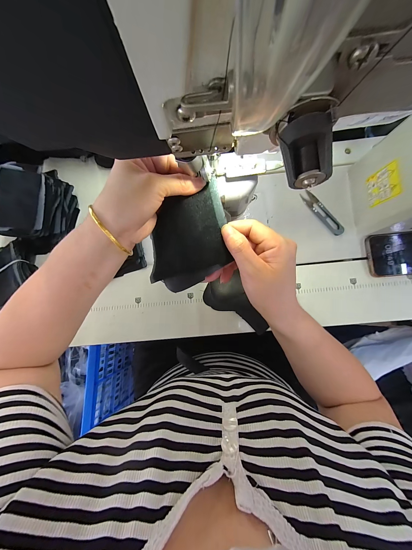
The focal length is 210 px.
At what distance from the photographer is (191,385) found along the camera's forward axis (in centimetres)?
25.4

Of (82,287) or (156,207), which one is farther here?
(82,287)

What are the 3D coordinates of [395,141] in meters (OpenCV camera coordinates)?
(0.275, -0.194, 0.307)

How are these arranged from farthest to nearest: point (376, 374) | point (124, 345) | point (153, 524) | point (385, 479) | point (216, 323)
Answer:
point (124, 345)
point (376, 374)
point (216, 323)
point (385, 479)
point (153, 524)

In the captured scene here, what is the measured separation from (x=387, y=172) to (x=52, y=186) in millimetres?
551

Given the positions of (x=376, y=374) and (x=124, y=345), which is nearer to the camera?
(x=376, y=374)

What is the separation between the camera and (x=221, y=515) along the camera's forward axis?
159 mm

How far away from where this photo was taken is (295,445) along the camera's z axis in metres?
0.190

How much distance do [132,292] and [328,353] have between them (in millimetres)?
329

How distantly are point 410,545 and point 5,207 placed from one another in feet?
1.985

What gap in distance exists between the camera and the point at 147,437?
0.200 m

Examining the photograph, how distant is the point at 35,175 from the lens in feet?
1.193

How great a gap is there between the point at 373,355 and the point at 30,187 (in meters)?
0.795

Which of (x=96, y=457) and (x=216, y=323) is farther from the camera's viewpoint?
(x=216, y=323)

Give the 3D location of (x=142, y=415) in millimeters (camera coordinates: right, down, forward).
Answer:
(-66, 147, 221)

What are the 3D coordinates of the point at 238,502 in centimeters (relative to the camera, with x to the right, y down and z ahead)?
(2.4, 16.9, 15.8)

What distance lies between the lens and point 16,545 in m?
0.133

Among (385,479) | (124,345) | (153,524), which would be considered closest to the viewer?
(153,524)

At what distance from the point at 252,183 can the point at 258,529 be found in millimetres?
292

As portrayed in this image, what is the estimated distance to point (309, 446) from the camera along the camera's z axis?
19.0 cm

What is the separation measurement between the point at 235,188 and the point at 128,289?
27.8 centimetres

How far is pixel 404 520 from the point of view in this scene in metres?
0.151

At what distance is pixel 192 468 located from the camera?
0.609 feet
